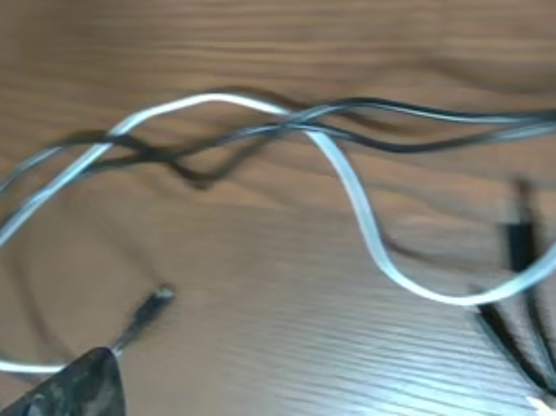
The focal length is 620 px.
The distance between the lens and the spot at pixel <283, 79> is 0.336 m.
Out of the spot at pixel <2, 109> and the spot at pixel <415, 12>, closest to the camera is the spot at pixel <415, 12>.
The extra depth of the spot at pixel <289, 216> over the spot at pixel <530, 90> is 0.064 m.
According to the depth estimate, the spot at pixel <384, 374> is 0.305 m from the camera.
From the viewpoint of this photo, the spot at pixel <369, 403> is 0.309 m away.
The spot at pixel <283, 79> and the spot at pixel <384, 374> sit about 0.163 m from each other.
